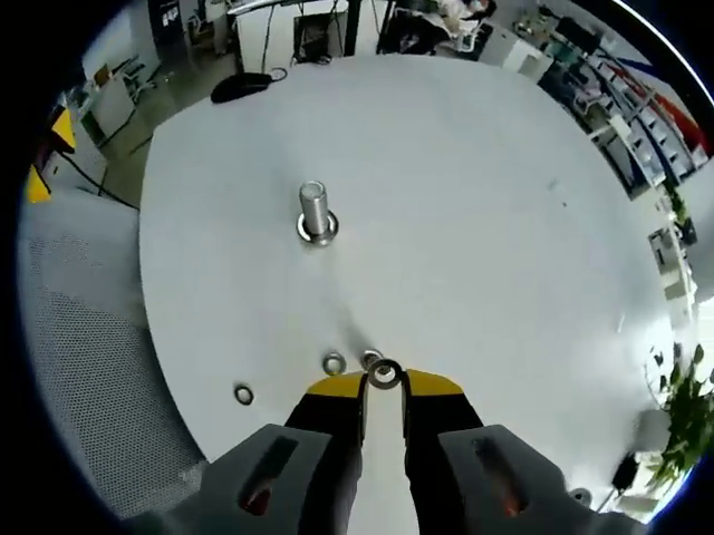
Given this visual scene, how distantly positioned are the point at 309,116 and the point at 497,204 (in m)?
0.265

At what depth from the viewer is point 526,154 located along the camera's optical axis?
0.312 meters

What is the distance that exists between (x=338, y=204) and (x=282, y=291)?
96 millimetres

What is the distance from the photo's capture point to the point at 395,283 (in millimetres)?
204

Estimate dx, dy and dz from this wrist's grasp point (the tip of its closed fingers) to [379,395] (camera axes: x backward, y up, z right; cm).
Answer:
(-4.4, -4.7, -0.8)

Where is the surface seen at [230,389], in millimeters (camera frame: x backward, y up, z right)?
(-152, -102, -122)

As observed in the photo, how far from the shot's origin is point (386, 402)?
6.72 inches

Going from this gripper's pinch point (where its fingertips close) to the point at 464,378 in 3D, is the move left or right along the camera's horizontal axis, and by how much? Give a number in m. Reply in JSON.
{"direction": "right", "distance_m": 0.068}

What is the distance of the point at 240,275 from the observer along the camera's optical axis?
7.22 inches

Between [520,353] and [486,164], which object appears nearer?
[520,353]

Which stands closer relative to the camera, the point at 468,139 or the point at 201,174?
the point at 201,174

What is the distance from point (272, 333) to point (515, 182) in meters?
0.348

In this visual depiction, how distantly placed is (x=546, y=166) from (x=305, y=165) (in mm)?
399

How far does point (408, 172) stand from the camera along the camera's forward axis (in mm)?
246

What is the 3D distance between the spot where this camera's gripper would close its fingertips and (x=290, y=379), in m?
0.094

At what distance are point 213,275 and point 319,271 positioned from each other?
10.2 centimetres

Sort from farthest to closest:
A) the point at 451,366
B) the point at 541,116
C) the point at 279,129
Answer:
the point at 541,116 → the point at 279,129 → the point at 451,366

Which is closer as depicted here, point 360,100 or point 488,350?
point 488,350

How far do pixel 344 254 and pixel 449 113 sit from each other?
29.4 centimetres

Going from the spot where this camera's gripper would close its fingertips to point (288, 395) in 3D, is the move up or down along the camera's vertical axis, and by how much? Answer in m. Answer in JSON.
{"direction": "down", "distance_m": 0.046}

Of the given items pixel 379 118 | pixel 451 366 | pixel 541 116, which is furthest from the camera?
pixel 541 116

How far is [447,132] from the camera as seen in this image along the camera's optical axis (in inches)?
11.24

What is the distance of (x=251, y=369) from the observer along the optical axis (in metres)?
0.162

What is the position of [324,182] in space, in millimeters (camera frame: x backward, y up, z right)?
(-225, 88, -52)

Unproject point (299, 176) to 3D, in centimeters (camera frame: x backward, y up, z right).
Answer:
(-22.3, 9.5, -7.9)

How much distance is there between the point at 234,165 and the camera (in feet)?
0.712

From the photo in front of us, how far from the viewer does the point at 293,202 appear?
213mm
